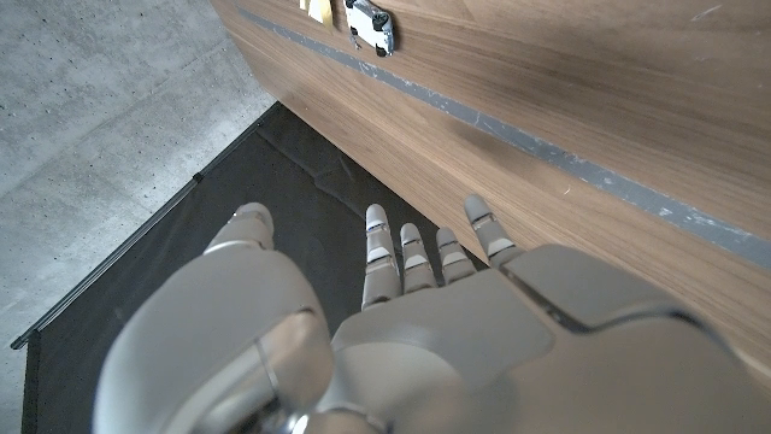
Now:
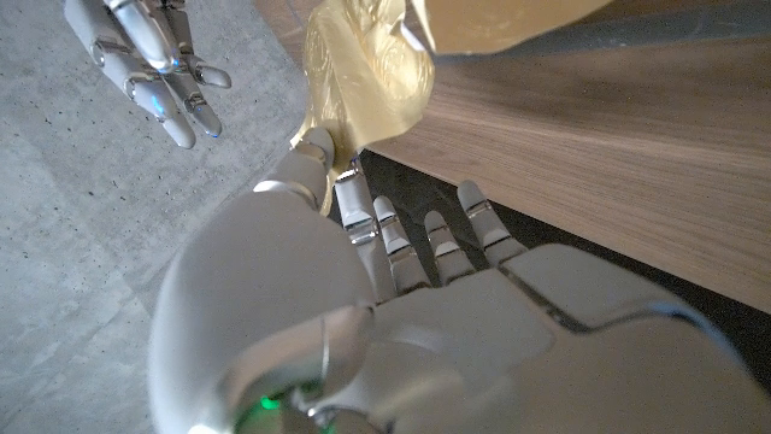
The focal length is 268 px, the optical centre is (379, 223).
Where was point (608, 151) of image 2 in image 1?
[445, 173]
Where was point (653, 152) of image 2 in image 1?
[464, 182]
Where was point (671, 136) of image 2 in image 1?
[471, 176]
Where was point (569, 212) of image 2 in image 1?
[427, 206]
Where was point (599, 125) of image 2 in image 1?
[439, 156]
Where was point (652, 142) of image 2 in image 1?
[463, 177]
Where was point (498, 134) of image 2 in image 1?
[384, 136]
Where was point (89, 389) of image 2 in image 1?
out of view
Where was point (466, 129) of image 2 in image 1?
[363, 123]
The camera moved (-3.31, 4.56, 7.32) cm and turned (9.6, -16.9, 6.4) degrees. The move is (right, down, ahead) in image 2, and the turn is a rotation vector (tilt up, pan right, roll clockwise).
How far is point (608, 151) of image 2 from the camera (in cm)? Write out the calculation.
In image 1: (445, 173)
Lens distortion: small
Corrected for the turn = (445, 173) rotated by (-9.6, 16.9, -6.4) degrees = (531, 203)
Disparity in x = 531 − 608 = -77 px
Pixels from centre = 531 − 379 = 152 px
Depth = (focal length × move right − pixels from centre × move ahead) / disparity = (268 × (-3.31) − 152 × 7.32) / (-77) = (-887.08 − 1112.64) / (-77) = -1999.72 / (-77) = 26.0 cm
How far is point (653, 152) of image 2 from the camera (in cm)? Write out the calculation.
In image 1: (464, 182)
Lens distortion: small
Corrected for the turn = (464, 182) rotated by (-9.6, 16.9, -6.4) degrees = (557, 209)
Disparity in x = 557 − 653 = -96 px
Pixels from centre = 557 − 379 = 178 px
Depth = (focal length × move right − pixels from centre × move ahead) / disparity = (268 × (-3.31) − 178 × 7.32) / (-96) = (-887.08 − 1302.96) / (-96) = -2190.04 / (-96) = 22.8 cm
